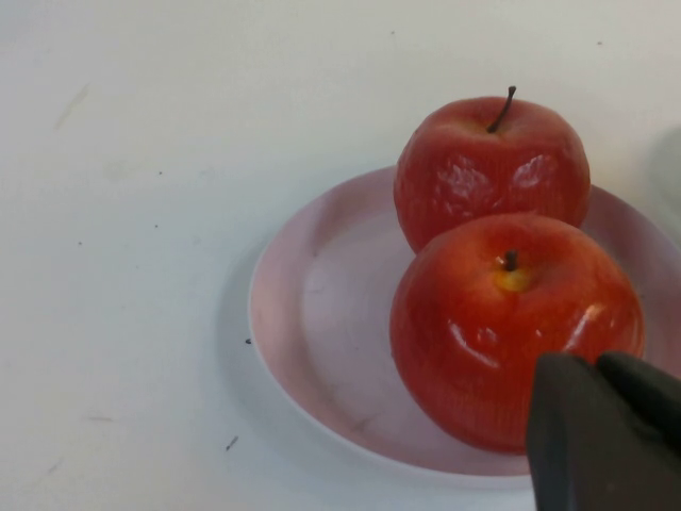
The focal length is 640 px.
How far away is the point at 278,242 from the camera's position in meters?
0.308

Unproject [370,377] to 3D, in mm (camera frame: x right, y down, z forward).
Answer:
(14, 47, 264)

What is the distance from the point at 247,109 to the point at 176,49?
0.127m

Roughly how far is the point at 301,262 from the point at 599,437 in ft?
0.783

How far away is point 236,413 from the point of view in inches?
10.24

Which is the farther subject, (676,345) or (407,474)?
(676,345)

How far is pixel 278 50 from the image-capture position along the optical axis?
0.509 meters

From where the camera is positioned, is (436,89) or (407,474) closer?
(407,474)

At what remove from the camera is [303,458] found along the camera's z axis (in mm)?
242

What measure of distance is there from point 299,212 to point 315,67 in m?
0.204

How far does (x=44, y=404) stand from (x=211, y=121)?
0.228 meters

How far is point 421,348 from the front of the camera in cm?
20.6

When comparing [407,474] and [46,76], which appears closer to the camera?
[407,474]

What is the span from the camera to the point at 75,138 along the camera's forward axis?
17.14 inches

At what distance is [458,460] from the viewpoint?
233 mm

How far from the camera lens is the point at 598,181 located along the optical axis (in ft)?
1.148

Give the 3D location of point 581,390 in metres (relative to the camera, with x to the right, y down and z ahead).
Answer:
(0.035, 0.018, 0.093)
